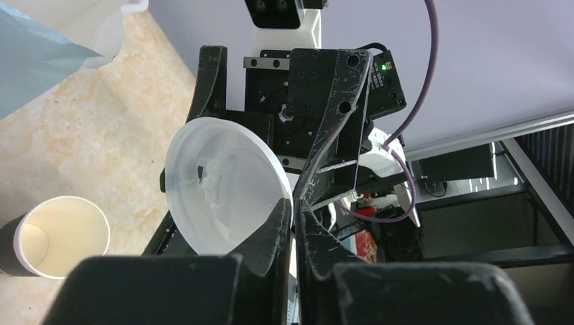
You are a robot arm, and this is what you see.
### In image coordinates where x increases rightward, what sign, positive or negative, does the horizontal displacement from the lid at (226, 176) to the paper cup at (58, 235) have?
negative

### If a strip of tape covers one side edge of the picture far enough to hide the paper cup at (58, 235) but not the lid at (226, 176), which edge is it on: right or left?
left

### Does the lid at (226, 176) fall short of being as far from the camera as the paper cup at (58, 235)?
yes

